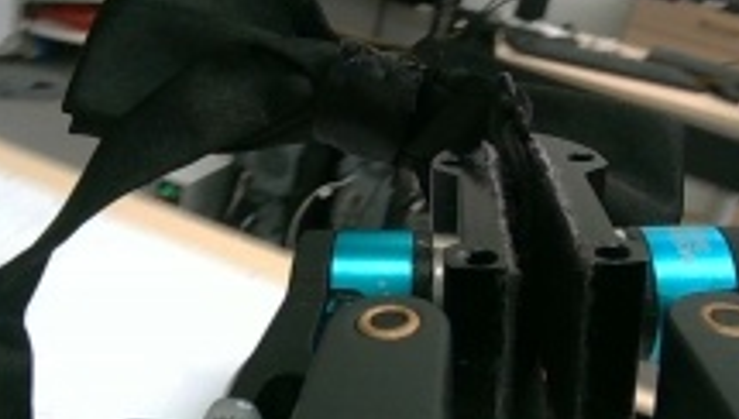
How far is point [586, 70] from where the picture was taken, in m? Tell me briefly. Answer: The z-distance from the camera to point [586, 70] is 1.441 m.
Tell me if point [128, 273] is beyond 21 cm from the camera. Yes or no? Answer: yes
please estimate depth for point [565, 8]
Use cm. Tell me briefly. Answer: The z-distance from the camera to point [565, 8] is 287.5 cm.
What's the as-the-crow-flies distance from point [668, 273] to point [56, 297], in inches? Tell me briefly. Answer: Measured point to point, point [668, 273] and point [56, 297] are 16.1 in apart.
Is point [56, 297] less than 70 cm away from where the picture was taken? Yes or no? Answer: yes
